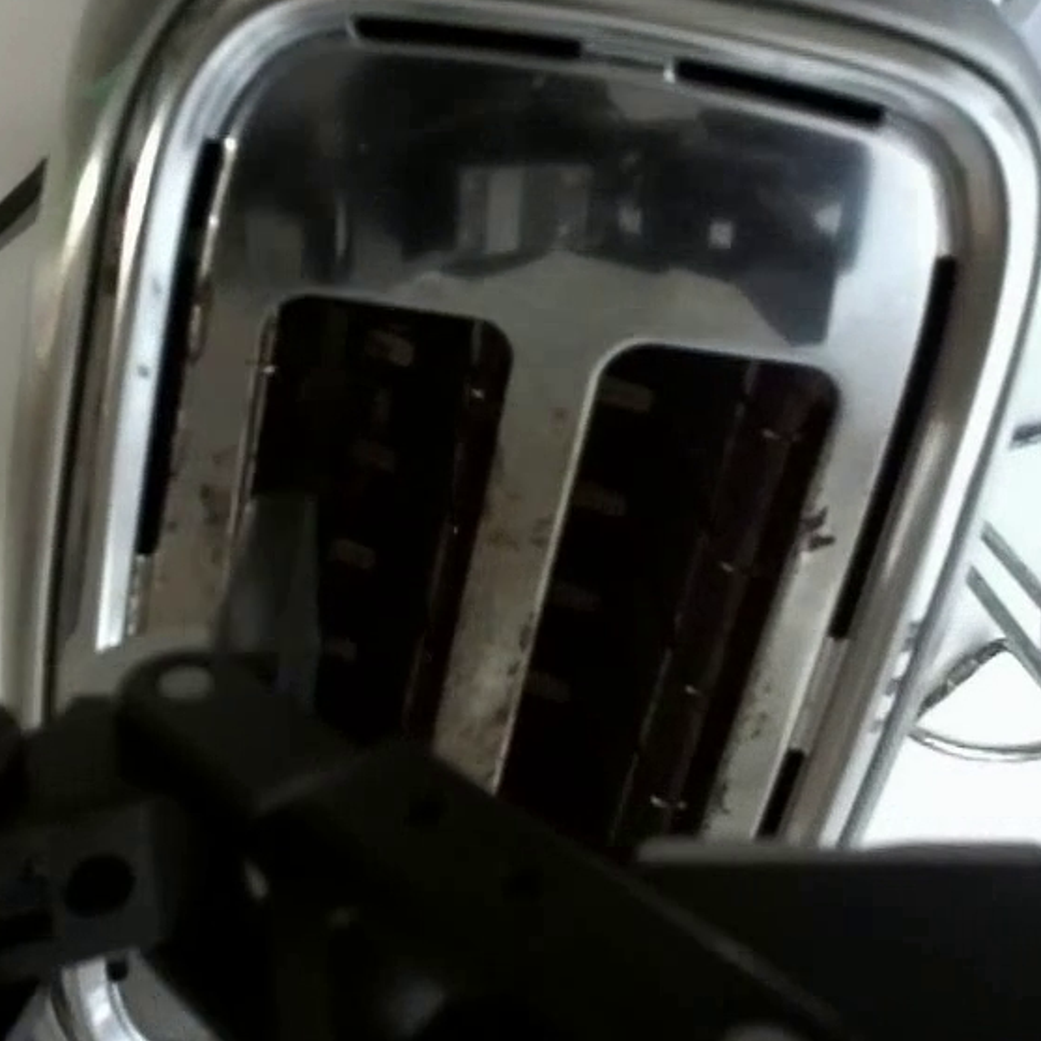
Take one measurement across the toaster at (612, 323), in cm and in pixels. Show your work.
True size ≈ 14.1 cm
Opposite edges: (49, 201), (1004, 409)
Size in the image = √((1004 − 49)² + (409 − 201)²) = 977 px
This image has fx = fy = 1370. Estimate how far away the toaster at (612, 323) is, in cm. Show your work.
Depth = focal length × true size / size in the image = 1370 × 14.1 / 977 = 19.8 cm
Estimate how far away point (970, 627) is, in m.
0.449
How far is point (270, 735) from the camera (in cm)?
10.7
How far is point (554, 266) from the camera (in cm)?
19.2
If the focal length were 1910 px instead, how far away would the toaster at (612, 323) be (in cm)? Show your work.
Depth = focal length × true size / size in the image = 1910 × 14.1 / 977 = 27.6 cm
